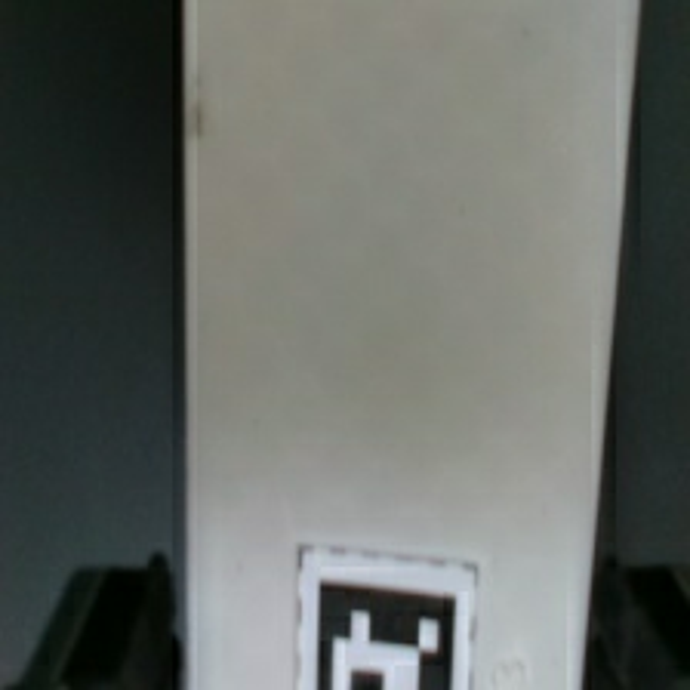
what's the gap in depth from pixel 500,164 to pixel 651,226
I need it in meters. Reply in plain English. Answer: Roughly 0.027 meters farther from the camera.
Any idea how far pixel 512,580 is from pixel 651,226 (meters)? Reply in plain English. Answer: Somewhere around 0.051 meters.
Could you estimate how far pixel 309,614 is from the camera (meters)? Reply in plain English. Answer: Somewhere near 0.070 meters.
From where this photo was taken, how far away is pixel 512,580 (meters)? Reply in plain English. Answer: Approximately 0.069 meters.
